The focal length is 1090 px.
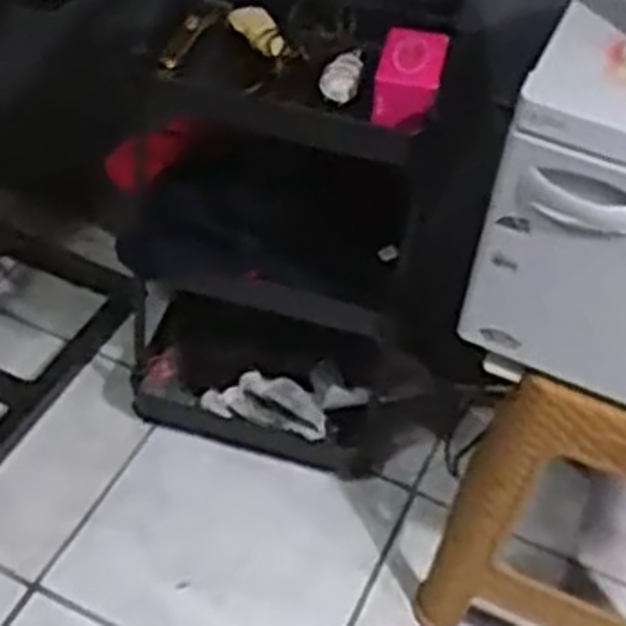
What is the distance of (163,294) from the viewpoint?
1825 mm

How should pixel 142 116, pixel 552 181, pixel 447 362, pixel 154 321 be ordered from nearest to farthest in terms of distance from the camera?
pixel 552 181, pixel 142 116, pixel 447 362, pixel 154 321

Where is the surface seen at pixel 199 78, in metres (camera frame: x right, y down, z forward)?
(-0.137, -0.284, 1.291)

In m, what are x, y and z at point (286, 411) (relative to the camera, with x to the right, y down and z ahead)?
(-0.038, 0.138, 1.560)

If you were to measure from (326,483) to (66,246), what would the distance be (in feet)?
2.157

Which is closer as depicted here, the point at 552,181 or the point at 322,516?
the point at 552,181

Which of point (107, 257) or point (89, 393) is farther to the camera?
point (107, 257)

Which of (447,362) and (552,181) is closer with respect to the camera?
(552,181)

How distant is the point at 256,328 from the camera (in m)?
1.570

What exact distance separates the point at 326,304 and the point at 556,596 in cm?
47.7

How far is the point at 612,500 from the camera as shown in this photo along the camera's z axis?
1.663 metres

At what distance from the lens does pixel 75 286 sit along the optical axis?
1894 millimetres

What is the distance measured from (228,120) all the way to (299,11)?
0.181 metres

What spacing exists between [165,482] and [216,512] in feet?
0.281

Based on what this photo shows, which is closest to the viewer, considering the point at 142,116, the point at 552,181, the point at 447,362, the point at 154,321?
the point at 552,181

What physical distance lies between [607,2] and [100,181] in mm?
811

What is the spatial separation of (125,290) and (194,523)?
48.8cm

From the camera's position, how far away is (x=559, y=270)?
44.31 inches

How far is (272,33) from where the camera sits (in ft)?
4.422

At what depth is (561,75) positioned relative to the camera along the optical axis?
107.0 centimetres

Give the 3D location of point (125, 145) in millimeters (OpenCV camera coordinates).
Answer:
(-263, -236, 1502)

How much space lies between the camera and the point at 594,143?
39.71 inches

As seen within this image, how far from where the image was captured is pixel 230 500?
5.230ft
